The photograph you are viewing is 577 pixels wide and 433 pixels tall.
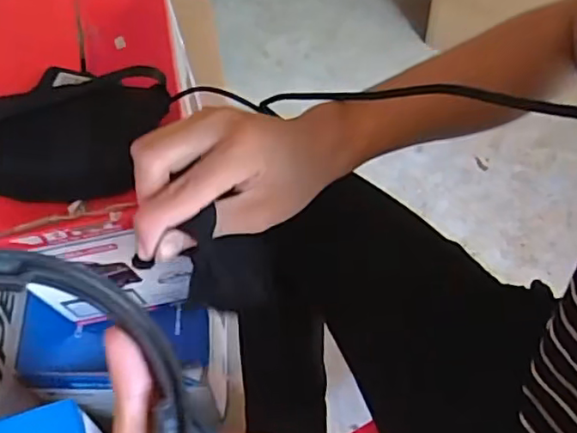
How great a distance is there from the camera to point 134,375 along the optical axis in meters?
0.231

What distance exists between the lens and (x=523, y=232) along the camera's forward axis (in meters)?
1.295

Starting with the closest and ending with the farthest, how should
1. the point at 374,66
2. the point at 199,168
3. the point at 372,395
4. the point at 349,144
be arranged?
the point at 199,168, the point at 349,144, the point at 372,395, the point at 374,66

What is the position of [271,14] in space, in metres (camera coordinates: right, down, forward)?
(-0.046, -0.577, 1.681)

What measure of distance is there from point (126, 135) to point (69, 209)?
9.6 cm

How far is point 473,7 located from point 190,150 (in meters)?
1.235

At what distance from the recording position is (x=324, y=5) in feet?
5.697

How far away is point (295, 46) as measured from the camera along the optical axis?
162.5 cm

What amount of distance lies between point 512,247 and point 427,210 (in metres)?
0.204

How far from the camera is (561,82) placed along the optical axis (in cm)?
44.3

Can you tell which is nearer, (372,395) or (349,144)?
(349,144)

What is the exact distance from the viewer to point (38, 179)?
621mm

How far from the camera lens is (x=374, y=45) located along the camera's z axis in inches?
64.19

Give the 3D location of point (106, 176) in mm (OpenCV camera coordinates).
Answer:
(-191, -42, 631)

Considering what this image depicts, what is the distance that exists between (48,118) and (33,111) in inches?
0.67

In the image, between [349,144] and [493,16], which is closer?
[349,144]

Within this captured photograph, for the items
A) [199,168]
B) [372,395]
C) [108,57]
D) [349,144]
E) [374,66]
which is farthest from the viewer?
[374,66]

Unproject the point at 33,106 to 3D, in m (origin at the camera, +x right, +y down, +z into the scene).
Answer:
(-0.260, -0.113, 0.617)

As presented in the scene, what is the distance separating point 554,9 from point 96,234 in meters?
0.484

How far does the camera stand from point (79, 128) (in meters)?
0.614

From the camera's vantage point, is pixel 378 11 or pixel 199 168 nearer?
pixel 199 168

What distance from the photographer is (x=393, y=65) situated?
5.279ft

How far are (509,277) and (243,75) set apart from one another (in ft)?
2.707
